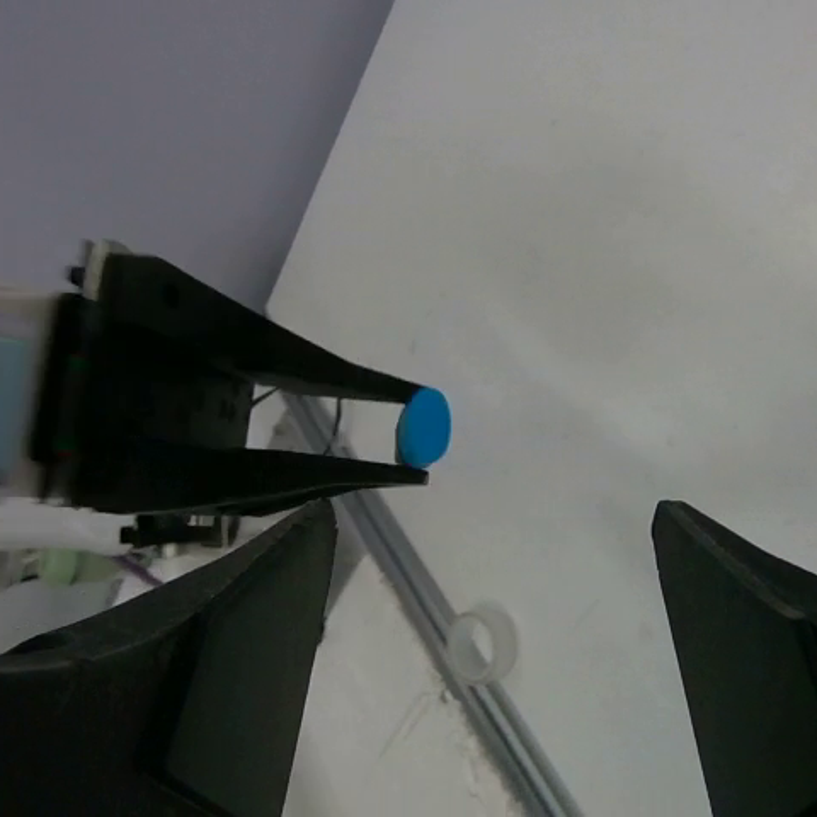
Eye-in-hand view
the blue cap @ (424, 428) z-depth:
25 centimetres
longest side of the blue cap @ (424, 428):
3 centimetres
